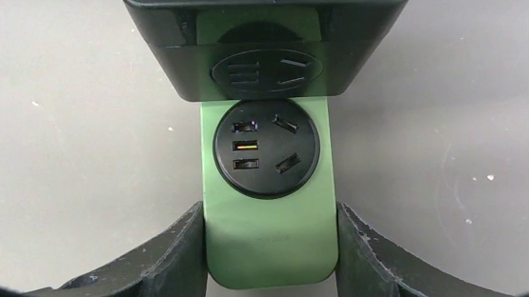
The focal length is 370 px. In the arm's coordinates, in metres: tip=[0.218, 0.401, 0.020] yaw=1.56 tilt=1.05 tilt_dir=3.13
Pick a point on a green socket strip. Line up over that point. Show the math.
Green socket strip: pixel (263, 243)
Going straight down, the gripper lands at: (274, 213)
Gap right in the picture ≈ -0.004 m
Gap up in the picture ≈ -0.011 m
Picture right, in the arm's axes = (cos(yaw), sin(yaw)) = (cos(1.56), sin(1.56)) = (0.011, 1.000)
Picture up, in the arm's axes = (-sin(yaw), cos(yaw)) = (-1.000, 0.011)
Move = gap right · picture right + gap up · picture up = -0.004 · (0.011, 1.000) + (-0.011) · (-1.000, 0.011) = (0.011, -0.004) m
Goal = tip + move = (0.218, 0.401) + (0.011, -0.004) = (0.229, 0.397) m
Length of the move = √(0.011² + (-0.004)²) = 0.012 m
Already lined up (within 0.02 m)? 0.012 < 0.02, so yes
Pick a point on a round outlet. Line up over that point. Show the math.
Round outlet: pixel (266, 140)
Going straight down, the gripper lands at: (274, 213)
Gap right in the picture ≈ -0.003 m
Gap up in the picture ≈ 0.023 m
Picture right, in the arm's axes = (cos(yaw), sin(yaw)) = (cos(1.56), sin(1.56)) = (0.011, 1.000)
Picture up, in the arm's axes = (-sin(yaw), cos(yaw)) = (-1.000, 0.011)
Move = gap right · picture right + gap up · picture up = -0.003 · (0.011, 1.000) + 0.023 · (-1.000, 0.011) = (-0.023, -0.003) m
Goal = tip + move = (0.218, 0.401) + (-0.023, -0.003) = (0.195, 0.398) m
Length of the move = √((-0.023)² + (-0.003)²) = 0.023 m
Already lined up (within 0.02 m)? 0.023 ≥ 0.02, so no
